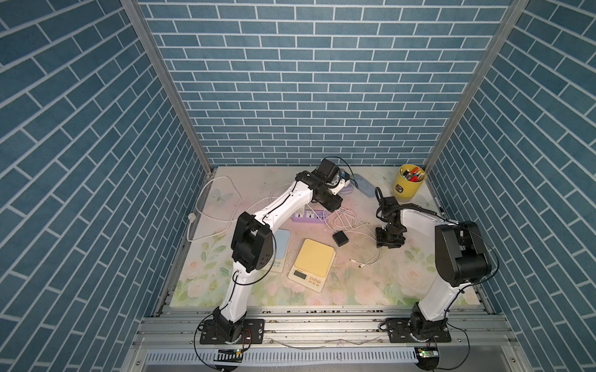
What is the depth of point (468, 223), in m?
0.533
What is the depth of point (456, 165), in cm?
103.5
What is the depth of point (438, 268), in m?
0.542
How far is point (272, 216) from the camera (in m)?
0.558
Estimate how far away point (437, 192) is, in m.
1.196
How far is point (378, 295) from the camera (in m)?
0.833
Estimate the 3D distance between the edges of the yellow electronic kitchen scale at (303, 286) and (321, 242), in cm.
17.7
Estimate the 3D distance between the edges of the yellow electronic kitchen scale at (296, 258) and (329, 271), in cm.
13.6
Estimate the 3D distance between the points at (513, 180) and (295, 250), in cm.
80.2
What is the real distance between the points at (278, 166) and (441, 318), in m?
0.971
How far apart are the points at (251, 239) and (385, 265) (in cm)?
57.9
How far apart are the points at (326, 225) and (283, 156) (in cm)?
44.5
